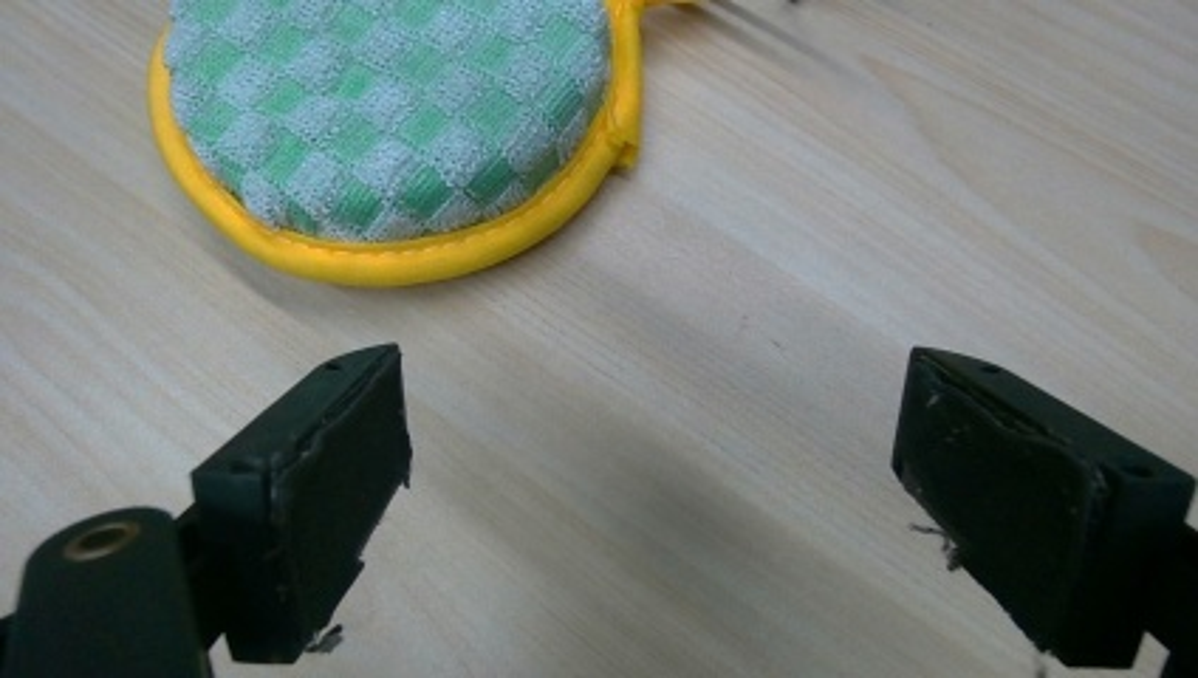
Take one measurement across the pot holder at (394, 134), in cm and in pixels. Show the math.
Actual size ≈ 11.8 cm
Opposite edges: (159, 142), (637, 142)
Size in pixels = 637 − 159 = 478 px
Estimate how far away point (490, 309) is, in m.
0.160
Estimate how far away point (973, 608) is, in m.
0.142
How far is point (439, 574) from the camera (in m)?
0.144
